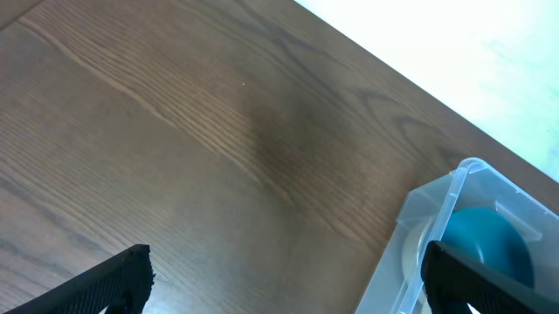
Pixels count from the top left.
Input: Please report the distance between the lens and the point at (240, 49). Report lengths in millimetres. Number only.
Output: 505
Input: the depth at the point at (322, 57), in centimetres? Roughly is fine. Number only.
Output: 54
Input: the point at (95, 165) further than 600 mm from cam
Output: no
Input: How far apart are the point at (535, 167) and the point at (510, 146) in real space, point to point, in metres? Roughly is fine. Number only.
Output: 0.07
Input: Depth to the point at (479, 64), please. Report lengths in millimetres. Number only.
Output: 479
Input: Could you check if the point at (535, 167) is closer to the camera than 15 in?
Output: no
